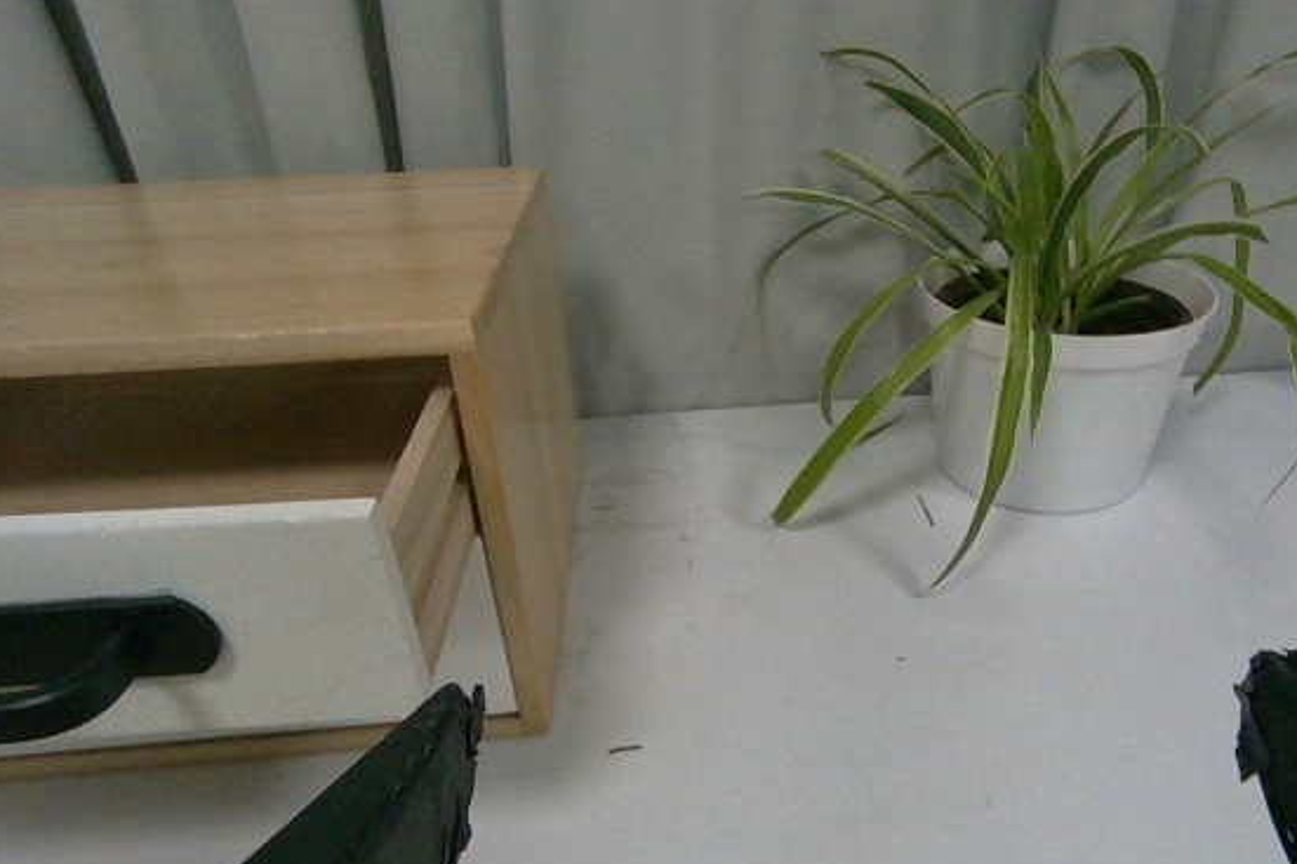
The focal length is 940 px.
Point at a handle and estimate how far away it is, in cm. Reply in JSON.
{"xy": [64, 660], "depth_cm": 25.6}
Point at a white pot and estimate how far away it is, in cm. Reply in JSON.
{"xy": [1109, 389], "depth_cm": 55.9}
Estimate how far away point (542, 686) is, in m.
0.45
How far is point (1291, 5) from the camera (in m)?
0.61
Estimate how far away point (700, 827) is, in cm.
40.8
